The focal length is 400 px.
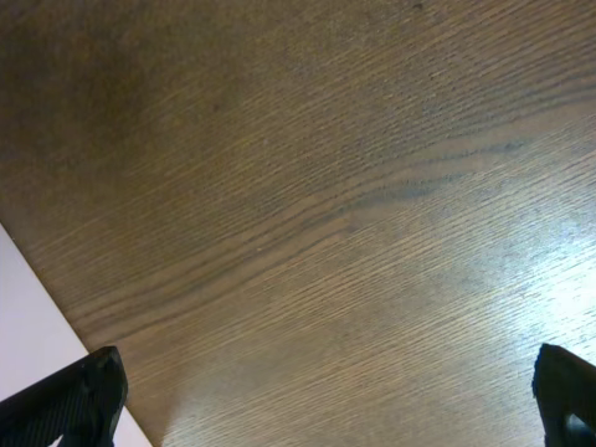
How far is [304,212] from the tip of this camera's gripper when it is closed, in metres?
0.126

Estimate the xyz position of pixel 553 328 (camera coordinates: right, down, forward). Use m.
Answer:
(0.147, 0.061, 0.223)

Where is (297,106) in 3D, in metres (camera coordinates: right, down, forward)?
(0.000, -0.059, 0.202)

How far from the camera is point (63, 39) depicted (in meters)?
0.201

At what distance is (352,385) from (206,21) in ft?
0.697

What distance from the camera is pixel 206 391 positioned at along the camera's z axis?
244 mm

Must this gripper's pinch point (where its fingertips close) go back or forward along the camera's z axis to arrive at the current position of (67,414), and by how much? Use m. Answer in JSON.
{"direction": "back", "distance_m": 0.017}

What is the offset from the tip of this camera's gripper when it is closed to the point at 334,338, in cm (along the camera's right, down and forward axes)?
(1.6, 3.2, 13.6)

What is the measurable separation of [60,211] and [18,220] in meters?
0.024

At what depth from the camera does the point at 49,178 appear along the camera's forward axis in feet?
0.714

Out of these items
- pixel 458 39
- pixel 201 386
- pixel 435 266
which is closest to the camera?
pixel 458 39

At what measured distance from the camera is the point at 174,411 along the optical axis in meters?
0.249

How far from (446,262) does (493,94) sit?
3.55 inches

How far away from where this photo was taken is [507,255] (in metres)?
0.214

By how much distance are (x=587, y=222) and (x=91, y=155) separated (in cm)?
26.6

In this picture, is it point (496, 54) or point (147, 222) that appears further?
point (147, 222)

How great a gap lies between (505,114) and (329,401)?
0.189 metres

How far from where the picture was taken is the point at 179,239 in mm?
222

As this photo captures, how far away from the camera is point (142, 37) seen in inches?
7.82

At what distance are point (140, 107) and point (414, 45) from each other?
0.139 metres

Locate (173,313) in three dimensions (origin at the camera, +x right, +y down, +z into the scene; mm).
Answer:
(-70, 51, 233)

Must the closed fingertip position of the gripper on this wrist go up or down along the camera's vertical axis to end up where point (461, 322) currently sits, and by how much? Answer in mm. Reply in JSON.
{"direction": "down", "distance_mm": 22}

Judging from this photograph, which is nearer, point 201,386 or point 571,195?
point 571,195

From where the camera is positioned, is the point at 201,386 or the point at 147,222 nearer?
the point at 147,222

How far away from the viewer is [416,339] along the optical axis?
229mm

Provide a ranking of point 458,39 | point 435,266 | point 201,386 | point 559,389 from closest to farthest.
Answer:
point 559,389 → point 458,39 → point 435,266 → point 201,386

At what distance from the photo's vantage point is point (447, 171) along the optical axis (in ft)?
0.675
